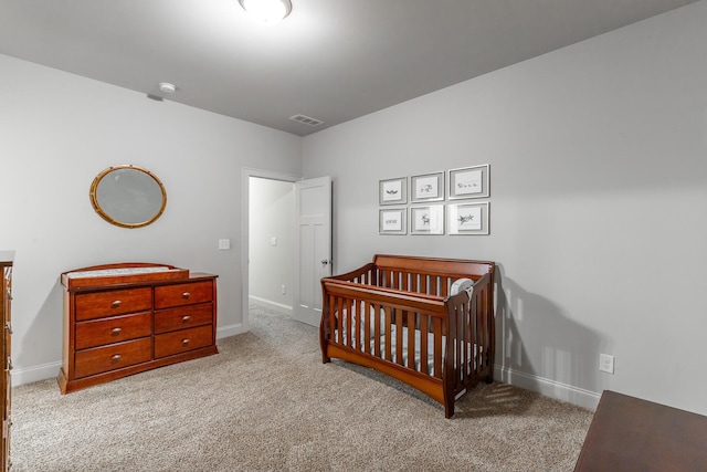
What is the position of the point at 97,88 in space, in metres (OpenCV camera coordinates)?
(-2.24, -1.29, 2.93)

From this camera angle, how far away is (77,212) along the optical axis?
285 cm

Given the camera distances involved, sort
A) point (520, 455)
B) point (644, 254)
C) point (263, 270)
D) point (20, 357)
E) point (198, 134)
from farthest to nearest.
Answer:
point (263, 270)
point (198, 134)
point (20, 357)
point (644, 254)
point (520, 455)

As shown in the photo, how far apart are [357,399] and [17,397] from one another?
241 cm

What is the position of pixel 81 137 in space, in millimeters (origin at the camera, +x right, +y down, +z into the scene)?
(-2323, -839, 2857)

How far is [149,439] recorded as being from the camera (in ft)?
6.21

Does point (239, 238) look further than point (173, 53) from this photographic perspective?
Yes

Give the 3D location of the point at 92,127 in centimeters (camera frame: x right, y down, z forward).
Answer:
(-227, -94, 291)

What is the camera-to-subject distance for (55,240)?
2742mm

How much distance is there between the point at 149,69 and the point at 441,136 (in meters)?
2.51

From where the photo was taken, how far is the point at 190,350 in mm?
3047

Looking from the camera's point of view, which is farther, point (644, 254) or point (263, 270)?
point (263, 270)

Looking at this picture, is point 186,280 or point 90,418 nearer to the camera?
point 90,418

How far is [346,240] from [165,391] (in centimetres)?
226

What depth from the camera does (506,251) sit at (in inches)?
104

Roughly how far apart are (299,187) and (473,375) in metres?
2.97

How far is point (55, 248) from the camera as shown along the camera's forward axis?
9.00 feet

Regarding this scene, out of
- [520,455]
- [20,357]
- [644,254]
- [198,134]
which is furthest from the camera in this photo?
[198,134]

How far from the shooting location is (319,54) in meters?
2.46

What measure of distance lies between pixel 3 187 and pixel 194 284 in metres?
1.54

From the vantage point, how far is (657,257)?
80.4 inches

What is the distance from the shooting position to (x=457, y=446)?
1.85 m

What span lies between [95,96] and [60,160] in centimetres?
64
